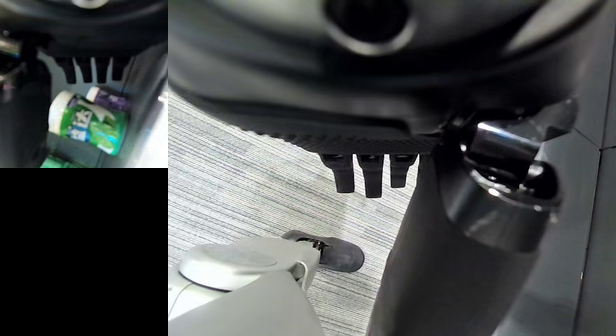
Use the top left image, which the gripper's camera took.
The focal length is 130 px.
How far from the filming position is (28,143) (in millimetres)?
79

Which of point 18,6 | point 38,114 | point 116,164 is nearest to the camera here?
point 18,6

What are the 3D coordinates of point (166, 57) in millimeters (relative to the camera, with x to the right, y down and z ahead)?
(47, -15, 71)

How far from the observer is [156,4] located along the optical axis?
47 millimetres

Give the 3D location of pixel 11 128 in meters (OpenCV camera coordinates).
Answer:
(-0.035, 0.022, 0.069)

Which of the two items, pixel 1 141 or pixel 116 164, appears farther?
pixel 116 164

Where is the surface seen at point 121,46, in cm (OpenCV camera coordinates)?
(1.8, -1.8, 6.4)

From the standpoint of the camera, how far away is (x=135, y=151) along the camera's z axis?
67 mm

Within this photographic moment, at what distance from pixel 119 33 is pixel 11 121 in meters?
0.064

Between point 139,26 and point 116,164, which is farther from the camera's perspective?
point 116,164

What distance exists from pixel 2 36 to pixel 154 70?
9.2 cm

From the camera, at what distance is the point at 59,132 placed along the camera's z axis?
0.453 feet

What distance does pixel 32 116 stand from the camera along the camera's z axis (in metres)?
0.070

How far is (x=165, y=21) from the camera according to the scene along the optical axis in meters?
0.050

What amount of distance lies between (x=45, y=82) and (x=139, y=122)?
6.2cm

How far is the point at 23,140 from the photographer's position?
77 millimetres

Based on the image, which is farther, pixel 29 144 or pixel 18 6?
pixel 29 144

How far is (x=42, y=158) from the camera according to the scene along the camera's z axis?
95 millimetres

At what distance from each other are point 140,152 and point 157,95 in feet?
0.103

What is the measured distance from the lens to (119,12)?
0.162 ft

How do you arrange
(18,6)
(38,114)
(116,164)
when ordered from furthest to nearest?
(116,164)
(38,114)
(18,6)

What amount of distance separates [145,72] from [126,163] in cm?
9.4
